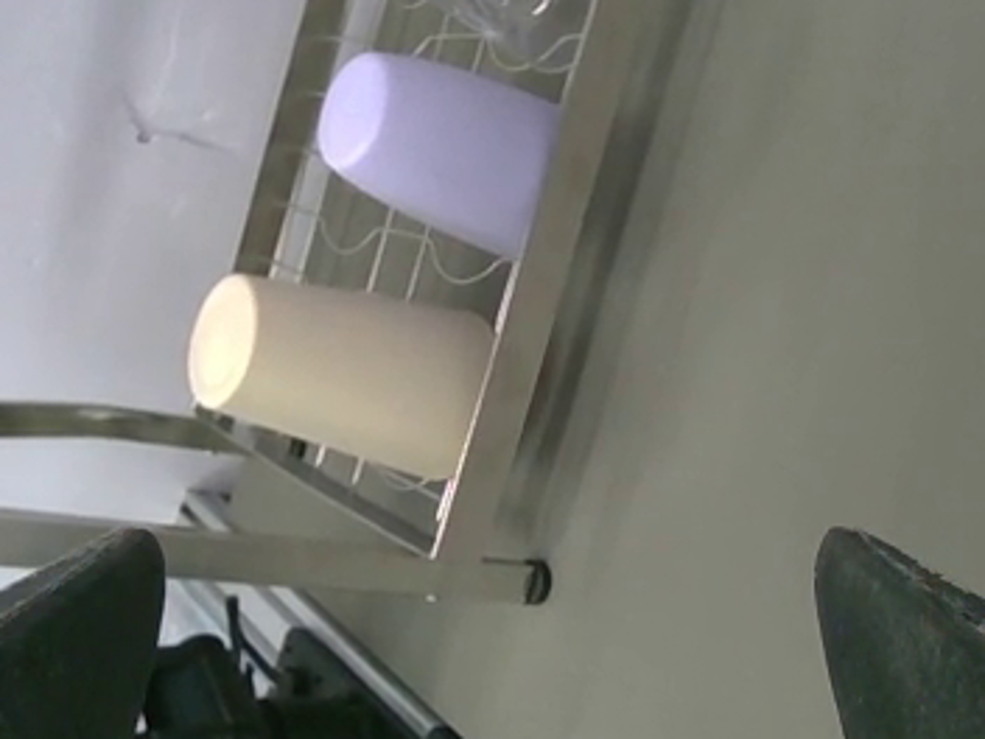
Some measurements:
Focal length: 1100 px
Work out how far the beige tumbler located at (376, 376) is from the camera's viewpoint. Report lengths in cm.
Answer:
I'd say 48.5 centimeters.
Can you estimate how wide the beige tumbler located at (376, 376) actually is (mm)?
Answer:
About 69 millimeters across.
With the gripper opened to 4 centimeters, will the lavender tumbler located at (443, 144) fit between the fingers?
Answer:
No.
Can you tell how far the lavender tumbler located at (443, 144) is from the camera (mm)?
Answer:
The depth is 471 millimeters.
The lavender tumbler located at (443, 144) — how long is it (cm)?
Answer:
Around 10.2 centimeters long.
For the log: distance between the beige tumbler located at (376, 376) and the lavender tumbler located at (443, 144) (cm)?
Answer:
Best guess: 10.5 centimeters.
